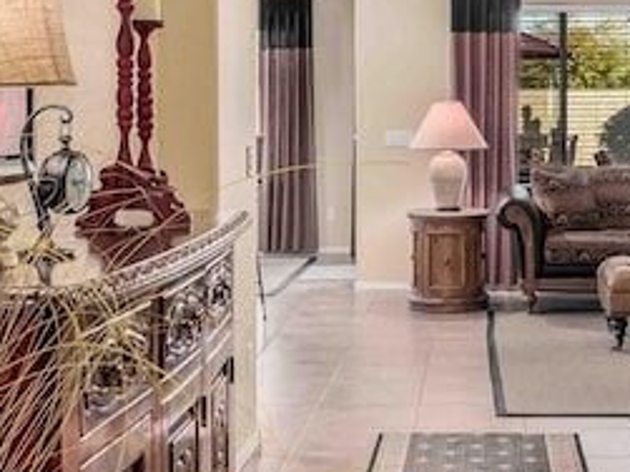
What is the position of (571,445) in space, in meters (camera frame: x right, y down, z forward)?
(1.03, 0.84, 4.93)

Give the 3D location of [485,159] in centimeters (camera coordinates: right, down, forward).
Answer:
(126, -56, 898)

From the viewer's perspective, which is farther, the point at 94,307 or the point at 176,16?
the point at 176,16

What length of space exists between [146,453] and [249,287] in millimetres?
2561

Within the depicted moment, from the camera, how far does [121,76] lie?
2984 mm

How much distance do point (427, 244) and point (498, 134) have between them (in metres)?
1.20

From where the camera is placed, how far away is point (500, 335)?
24.3 ft

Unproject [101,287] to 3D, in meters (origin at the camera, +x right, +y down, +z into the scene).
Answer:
(-0.29, 0.07, 1.73)

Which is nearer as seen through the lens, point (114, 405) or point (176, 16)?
point (114, 405)

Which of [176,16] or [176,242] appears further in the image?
[176,16]

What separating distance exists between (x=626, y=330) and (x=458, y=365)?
3.90ft

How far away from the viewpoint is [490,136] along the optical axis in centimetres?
897

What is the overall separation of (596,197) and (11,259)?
22.9ft

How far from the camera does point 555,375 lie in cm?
627

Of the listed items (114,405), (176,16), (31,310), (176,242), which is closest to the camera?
(31,310)

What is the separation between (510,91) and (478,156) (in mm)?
543

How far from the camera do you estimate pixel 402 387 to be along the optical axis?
6.09 meters

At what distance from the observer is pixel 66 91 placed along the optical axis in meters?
3.24

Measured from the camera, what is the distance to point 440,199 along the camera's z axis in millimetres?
8410

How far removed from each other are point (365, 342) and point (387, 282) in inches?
78.4

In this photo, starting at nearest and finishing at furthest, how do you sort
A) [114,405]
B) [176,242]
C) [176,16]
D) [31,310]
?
1. [31,310]
2. [114,405]
3. [176,242]
4. [176,16]

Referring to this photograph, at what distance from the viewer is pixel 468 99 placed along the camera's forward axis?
894 centimetres

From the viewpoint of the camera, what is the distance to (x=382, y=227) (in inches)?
360
